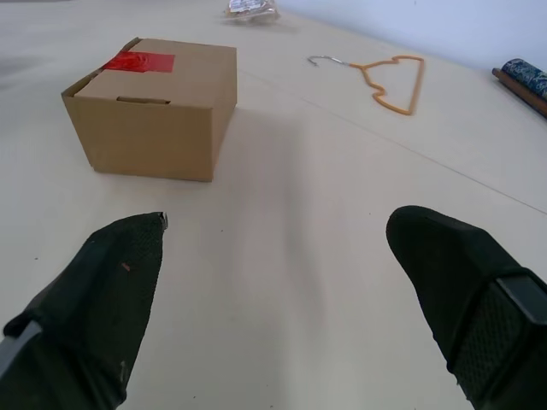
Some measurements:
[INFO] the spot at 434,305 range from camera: 80 mm.
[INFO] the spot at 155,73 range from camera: 254 mm.
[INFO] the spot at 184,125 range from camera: 229 mm.
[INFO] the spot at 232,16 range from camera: 583 mm.
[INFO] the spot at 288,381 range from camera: 160 mm.
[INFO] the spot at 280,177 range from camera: 287 mm.
